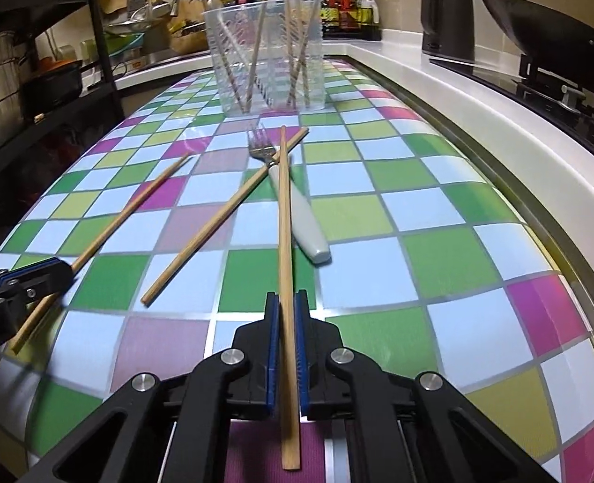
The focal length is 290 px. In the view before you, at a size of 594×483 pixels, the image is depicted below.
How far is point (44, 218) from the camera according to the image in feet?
0.683

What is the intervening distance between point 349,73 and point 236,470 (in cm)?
63.2

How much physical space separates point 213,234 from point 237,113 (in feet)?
0.822

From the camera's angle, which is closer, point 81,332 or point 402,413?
point 402,413

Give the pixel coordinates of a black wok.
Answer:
(557, 47)

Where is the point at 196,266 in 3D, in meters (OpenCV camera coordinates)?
(-0.057, 0.014, 0.157)

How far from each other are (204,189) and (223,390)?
181 millimetres

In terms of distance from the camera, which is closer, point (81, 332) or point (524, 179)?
point (81, 332)

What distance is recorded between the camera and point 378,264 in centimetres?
15.0

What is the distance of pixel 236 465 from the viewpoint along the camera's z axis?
0.266ft

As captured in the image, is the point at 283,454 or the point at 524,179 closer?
the point at 283,454

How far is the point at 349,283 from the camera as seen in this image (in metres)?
0.143

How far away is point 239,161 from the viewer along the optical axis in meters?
0.250

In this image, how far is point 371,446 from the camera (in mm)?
49

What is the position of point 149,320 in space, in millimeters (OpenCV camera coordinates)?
(-75, 41, 130)

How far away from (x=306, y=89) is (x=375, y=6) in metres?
0.942

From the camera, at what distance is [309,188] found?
0.685ft

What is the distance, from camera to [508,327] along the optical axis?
10.9 cm
